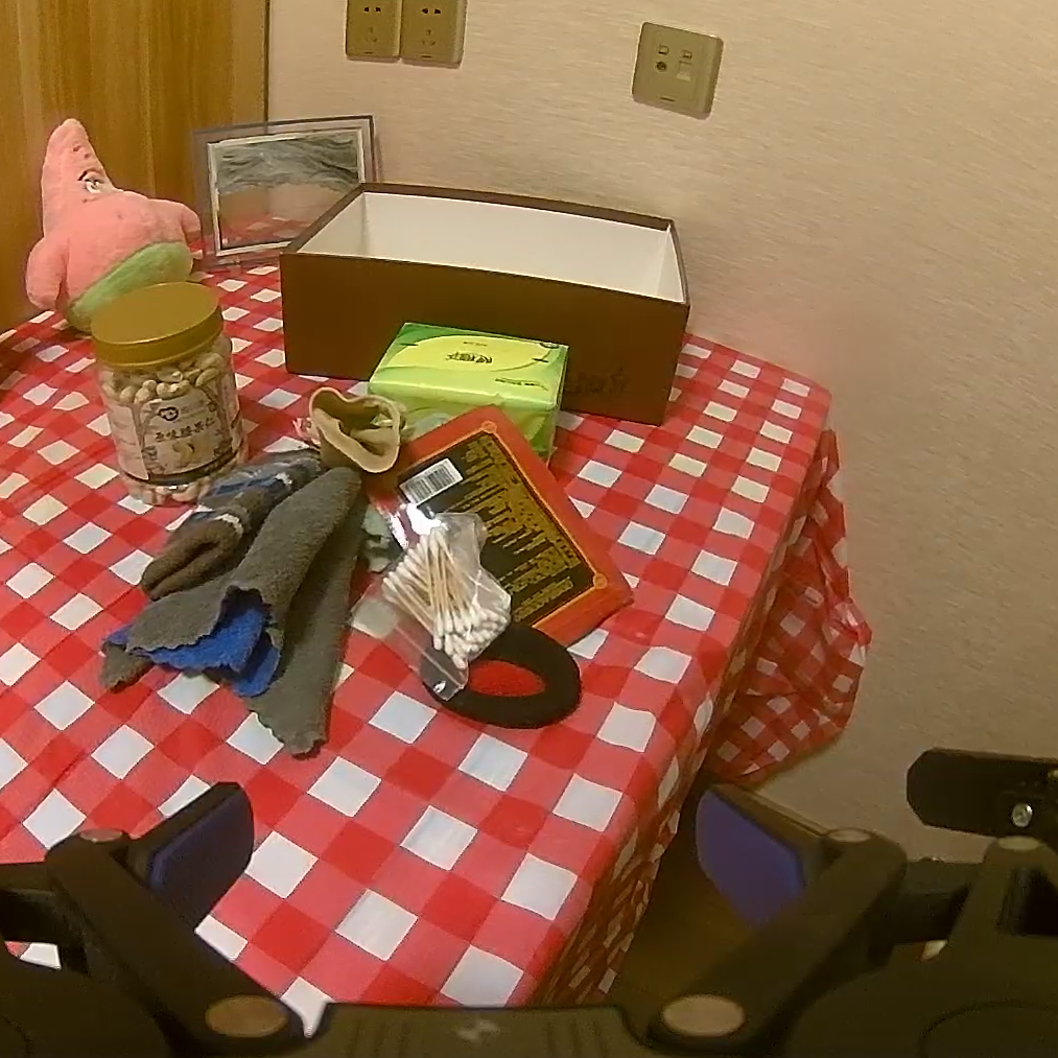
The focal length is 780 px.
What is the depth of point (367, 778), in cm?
38.8
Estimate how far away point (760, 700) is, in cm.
103.4
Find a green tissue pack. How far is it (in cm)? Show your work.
Pixel: (435, 370)
Opposite edges: (376, 369), (559, 403)
Apparent size = sqrt((559 - 376)^2 + (403 - 369)^2) = 186 px
Real size: about 13.1 cm
Distance = focal length * real size / apparent size = 780 * 13.1 / 186 = 54.9 cm
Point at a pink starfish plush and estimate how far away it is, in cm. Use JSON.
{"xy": [110, 242], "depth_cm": 65.0}
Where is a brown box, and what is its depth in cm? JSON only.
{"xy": [614, 266], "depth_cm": 78.2}
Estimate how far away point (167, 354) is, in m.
0.46
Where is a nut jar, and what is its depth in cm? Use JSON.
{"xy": [162, 346], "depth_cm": 45.1}
